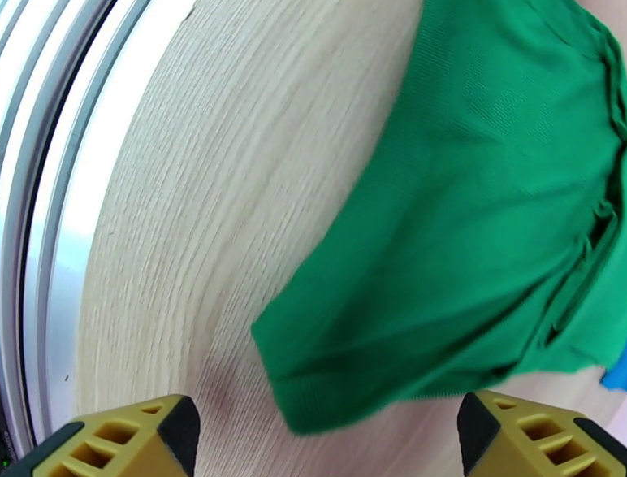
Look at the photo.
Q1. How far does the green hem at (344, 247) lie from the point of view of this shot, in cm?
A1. 12.9 centimeters.

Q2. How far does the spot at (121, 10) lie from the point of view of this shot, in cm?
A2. 9.5 centimeters.

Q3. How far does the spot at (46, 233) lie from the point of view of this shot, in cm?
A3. 11.5 centimeters.

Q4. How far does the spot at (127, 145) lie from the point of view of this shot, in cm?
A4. 10.2 centimeters.

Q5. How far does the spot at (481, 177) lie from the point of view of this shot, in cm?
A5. 13.1 centimeters.

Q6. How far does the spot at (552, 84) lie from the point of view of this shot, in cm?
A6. 12.7 centimeters.

